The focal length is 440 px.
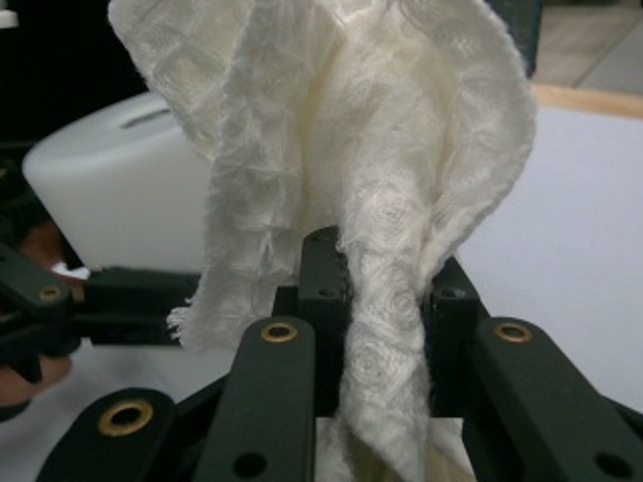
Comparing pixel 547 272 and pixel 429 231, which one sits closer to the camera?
pixel 429 231

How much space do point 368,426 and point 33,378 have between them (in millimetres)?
132

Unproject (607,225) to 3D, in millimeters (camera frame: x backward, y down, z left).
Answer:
(-269, -10, -181)

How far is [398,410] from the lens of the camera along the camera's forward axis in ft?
0.235

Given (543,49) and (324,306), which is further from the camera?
(543,49)

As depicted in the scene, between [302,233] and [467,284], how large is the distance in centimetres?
4.1

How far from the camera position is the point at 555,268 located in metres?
0.251

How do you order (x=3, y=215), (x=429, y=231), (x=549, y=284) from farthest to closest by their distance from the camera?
(x=549, y=284) → (x=3, y=215) → (x=429, y=231)

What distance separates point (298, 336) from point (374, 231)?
2.7 cm

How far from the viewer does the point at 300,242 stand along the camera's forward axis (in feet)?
0.343

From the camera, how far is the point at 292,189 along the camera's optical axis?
95 mm

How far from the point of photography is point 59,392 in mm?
252

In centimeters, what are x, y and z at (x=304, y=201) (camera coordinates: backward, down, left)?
(-10.0, -0.9, 0.4)

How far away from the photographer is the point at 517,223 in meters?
0.286

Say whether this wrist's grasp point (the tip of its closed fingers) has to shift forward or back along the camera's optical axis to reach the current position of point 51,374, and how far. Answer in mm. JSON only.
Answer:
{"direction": "forward", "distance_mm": 78}

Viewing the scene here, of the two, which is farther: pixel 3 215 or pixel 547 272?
pixel 547 272

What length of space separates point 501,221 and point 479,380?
9.49 inches

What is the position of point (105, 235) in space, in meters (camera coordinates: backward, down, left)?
(-0.133, -0.002, 0.065)

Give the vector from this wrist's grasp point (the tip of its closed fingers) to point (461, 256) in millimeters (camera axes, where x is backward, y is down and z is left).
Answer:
(-162, 3, -76)

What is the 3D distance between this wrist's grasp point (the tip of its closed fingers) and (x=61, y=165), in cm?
9.0

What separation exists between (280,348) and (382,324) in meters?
0.020

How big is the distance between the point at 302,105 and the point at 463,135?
0.111 feet

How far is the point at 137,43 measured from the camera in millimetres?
93

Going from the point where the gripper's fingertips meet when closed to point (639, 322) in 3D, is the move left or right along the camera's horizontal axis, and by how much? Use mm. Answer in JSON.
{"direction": "right", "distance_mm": 149}

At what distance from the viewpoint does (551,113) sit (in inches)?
15.47

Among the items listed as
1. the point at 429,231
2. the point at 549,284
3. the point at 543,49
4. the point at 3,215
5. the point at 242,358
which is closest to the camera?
the point at 242,358

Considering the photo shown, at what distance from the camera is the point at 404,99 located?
9.0 centimetres
